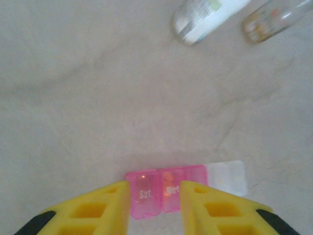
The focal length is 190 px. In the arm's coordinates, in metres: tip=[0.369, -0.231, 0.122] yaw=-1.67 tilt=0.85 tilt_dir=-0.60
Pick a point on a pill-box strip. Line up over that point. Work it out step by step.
Pill-box strip: pixel (195, 173)
Where the gripper would land: (104, 182)
Error right in the picture ≈ 0.088 m
Error up in the picture ≈ 0.006 m
Picture right, in the arm's axes = (cos(yaw), sin(yaw)) = (cos(-1.67), sin(-1.67)) = (-0.099, -0.995)
Picture up, in the arm's axes = (-sin(yaw), cos(yaw)) = (0.995, -0.099)
Move = error right · picture right + error up · picture up = 0.088 · (-0.099, -0.995) + 0.006 · (0.995, -0.099) = (-0.003, -0.088) m
New position = tip + move = (0.369, -0.231) + (-0.003, -0.088) = (0.366, -0.319) m
Distance to move = √((-0.003)² + (-0.088)²) = 0.088 m
Already lined up (within 0.02 m)? 0.088 ≥ 0.02, so no
